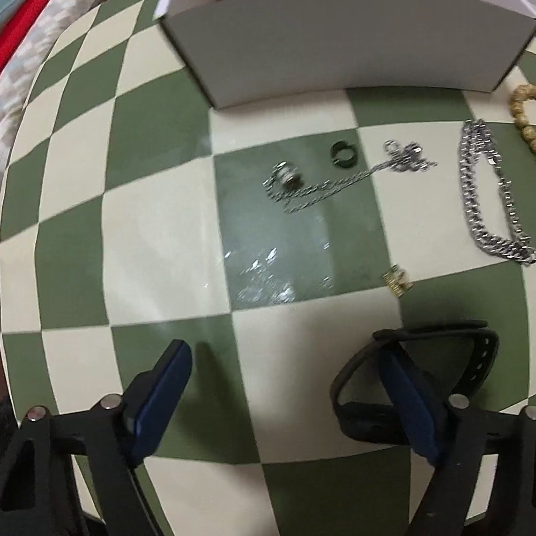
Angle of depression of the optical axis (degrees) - 78°
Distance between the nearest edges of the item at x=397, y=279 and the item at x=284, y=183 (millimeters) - 41 millimeters
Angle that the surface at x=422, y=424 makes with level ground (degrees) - 84°
